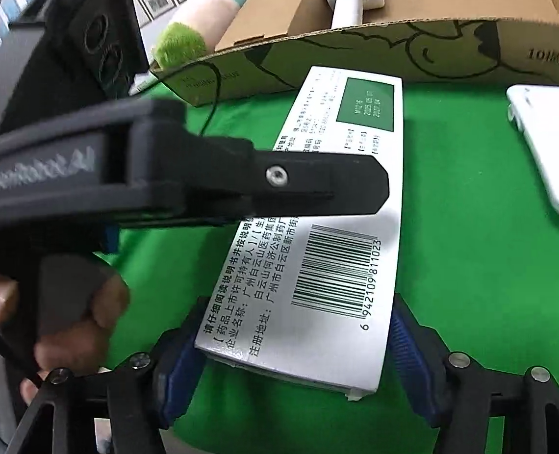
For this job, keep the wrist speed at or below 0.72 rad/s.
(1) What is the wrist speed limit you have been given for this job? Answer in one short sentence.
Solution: The wrist speed limit is 0.72 rad/s.
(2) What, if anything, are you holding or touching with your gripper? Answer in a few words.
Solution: A white box with a barcode
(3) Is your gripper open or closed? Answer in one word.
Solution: Open
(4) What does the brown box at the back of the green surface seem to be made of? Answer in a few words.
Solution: Cardboard
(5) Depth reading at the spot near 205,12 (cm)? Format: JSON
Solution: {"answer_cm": 25.7}
